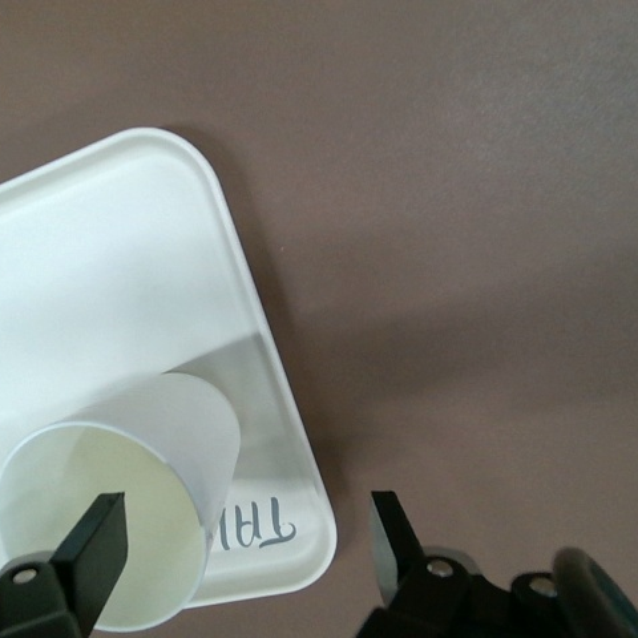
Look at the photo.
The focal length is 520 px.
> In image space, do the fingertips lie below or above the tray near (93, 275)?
In the photo, the fingertips are below the tray near (93, 275).
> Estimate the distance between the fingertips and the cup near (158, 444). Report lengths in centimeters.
Around 3.5 centimeters, I'd say.
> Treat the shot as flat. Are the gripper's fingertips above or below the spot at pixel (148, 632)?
The gripper's fingertips appear above the spot at pixel (148, 632) in the shot.
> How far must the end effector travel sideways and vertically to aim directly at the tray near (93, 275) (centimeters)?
Correction is 7.4 centimeters left and 7.2 centimeters up.
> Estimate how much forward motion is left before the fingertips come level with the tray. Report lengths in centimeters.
Roughly 8.1 centimeters.
